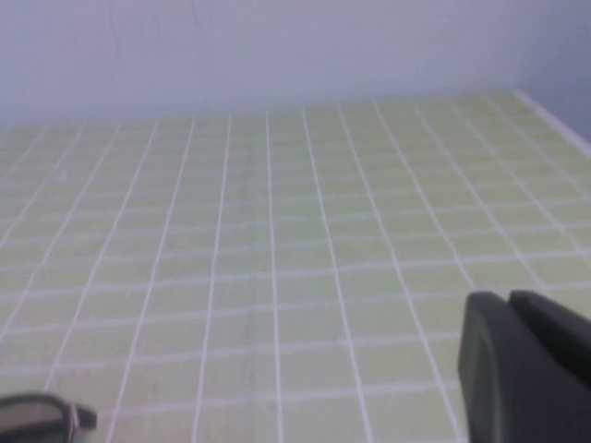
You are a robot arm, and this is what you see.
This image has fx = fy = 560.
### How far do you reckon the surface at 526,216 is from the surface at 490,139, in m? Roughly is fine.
0.18 m

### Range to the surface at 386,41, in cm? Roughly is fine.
73 cm

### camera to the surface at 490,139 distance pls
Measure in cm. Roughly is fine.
68 cm

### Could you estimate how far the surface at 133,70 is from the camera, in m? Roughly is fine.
0.72 m

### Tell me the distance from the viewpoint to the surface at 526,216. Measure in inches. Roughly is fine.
21 in

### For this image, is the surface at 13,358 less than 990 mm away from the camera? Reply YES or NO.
YES

